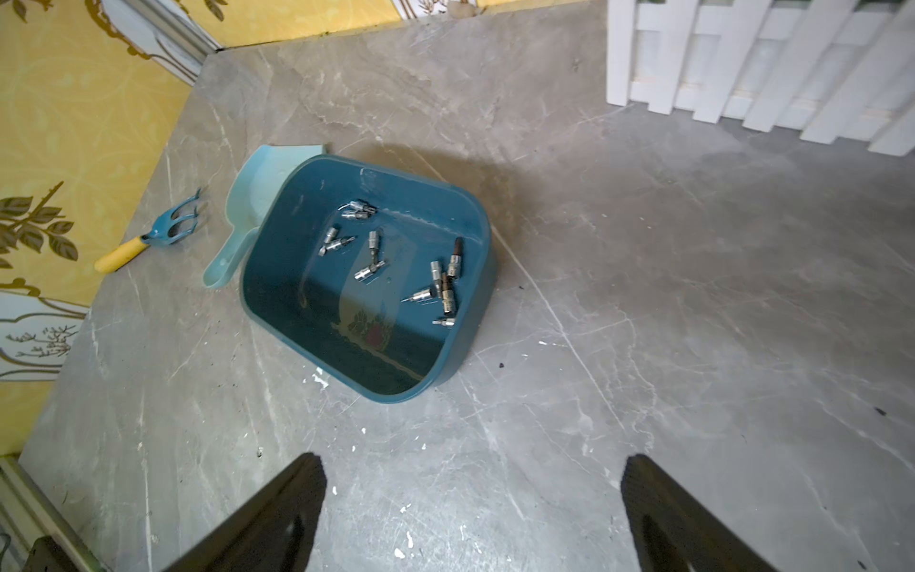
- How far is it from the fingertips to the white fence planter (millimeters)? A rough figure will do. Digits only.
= 295
